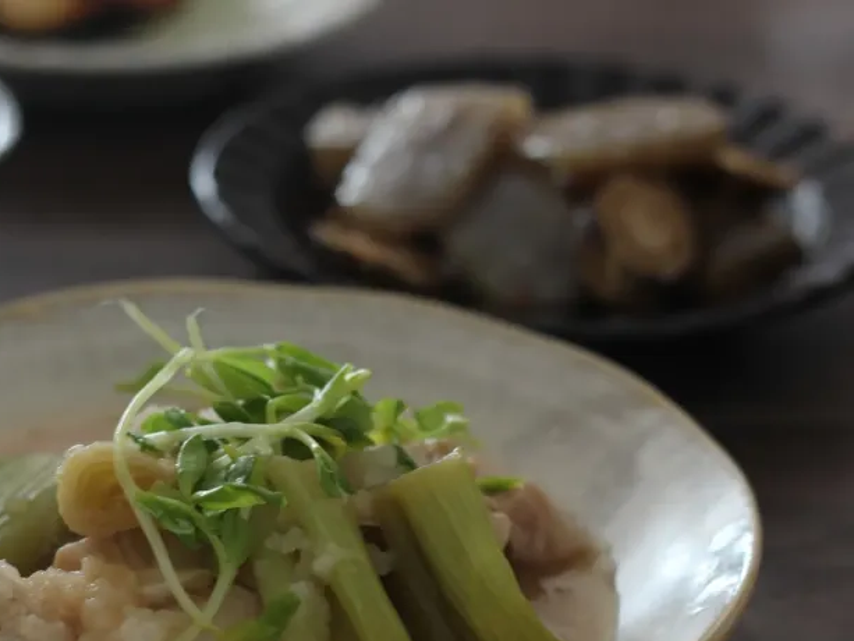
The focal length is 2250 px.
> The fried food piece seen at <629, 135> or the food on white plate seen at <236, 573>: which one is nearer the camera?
The food on white plate.
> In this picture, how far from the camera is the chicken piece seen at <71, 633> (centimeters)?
Roughly 46 centimeters.
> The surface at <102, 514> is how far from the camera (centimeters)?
Roughly 47 centimeters.
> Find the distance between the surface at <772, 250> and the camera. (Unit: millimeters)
Roughly 633 millimeters.
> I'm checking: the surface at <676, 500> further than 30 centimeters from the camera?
Yep.
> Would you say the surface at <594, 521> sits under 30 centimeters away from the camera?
Nope.
